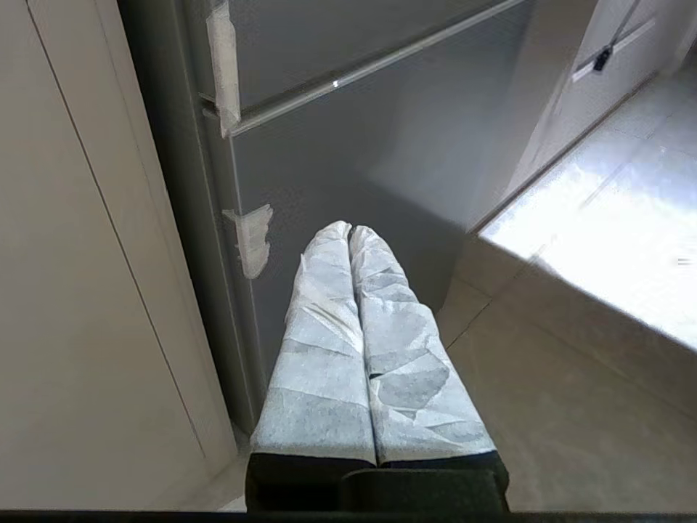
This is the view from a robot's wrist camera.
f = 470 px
1. How much is the distance from pixel <617, 81> to the lowest panel at pixel <350, 166>? (in inches)
64 in
2. Camera distance of pixel <474, 186>? (in inches)
38 in
3. From the camera, how far is the lowest panel at pixel <350, 166>? (in inches)
22 in
4. Distance of pixel <34, 321> from the lens? (in inches)
16 in
